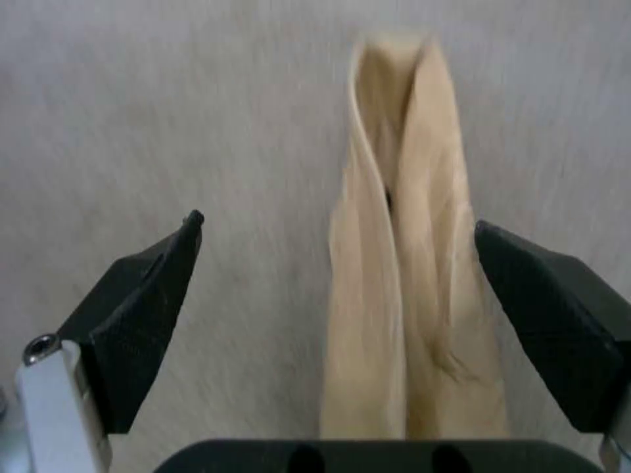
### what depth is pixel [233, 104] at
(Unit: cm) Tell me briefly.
Measured from the camera, pixel [233, 104] is 19.7cm away.

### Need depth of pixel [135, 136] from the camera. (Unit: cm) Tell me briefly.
Measured from the camera, pixel [135, 136] is 18.0cm away.

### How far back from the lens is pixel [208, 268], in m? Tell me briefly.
The distance from the camera to pixel [208, 268] is 0.179m.

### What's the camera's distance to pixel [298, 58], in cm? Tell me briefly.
Along the camera's viewing axis, pixel [298, 58] is 20.6cm out.

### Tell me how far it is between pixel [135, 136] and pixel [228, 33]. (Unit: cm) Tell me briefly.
The distance from pixel [135, 136] to pixel [228, 33] is 7.8cm.

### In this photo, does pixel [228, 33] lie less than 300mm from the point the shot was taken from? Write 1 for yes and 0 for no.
1

